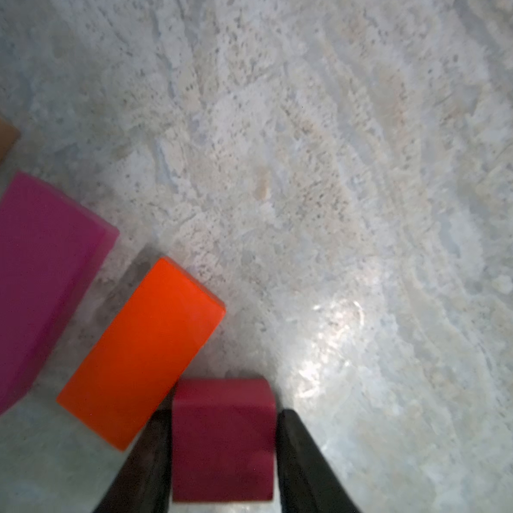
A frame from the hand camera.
If the red cube @ (x=224, y=439) stays put and the orange block @ (x=142, y=349) is nudged so they touch, which way is the orange block @ (x=142, y=349) nudged, right or left, as the camera sees it? -> right
Were this image turned on its side clockwise, would the red cube @ (x=224, y=439) be shown above or below the orange block @ (x=142, y=349)? -> below
Would the orange block @ (x=142, y=349) have a smaller row number than the red cube @ (x=224, y=439) in an image array where row 0 is the top? -> yes
